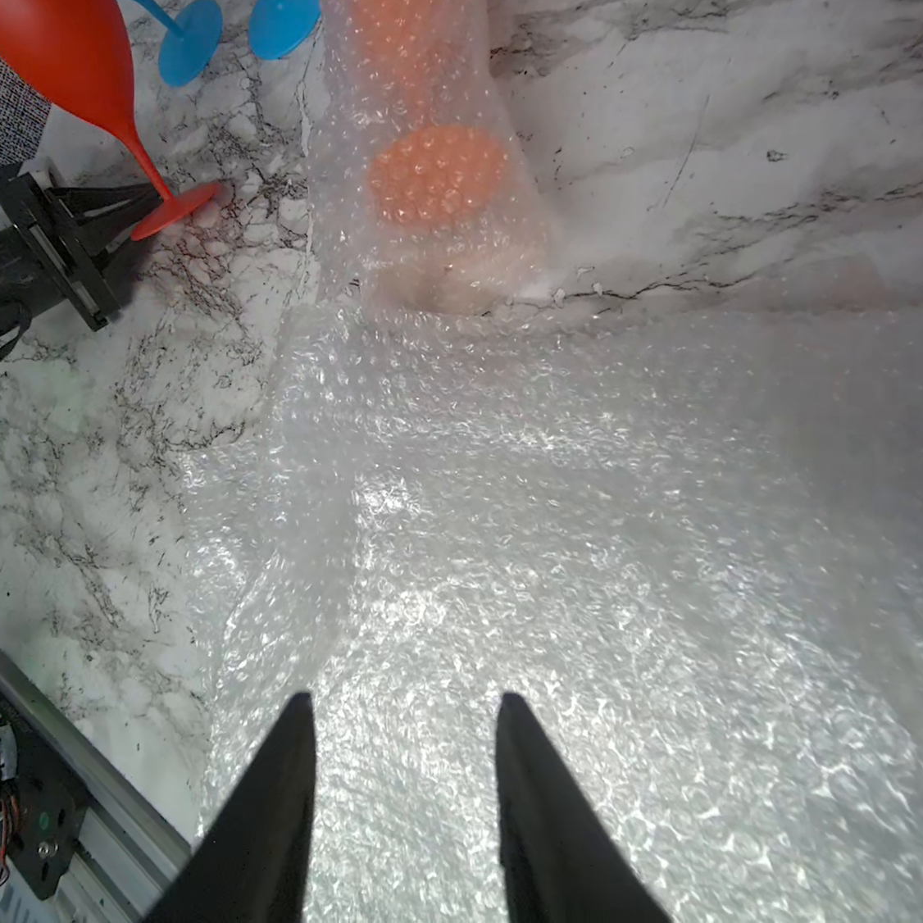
Image up/down needed from the gripper axis for the bubble wrap located at x=429, y=220 = Up
side shift to align with the bubble wrap located at x=429, y=220 = Right 0.8 centimetres
forward distance from fingertips along the approach axis to the bubble wrap located at x=429, y=220 = 20.3 centimetres
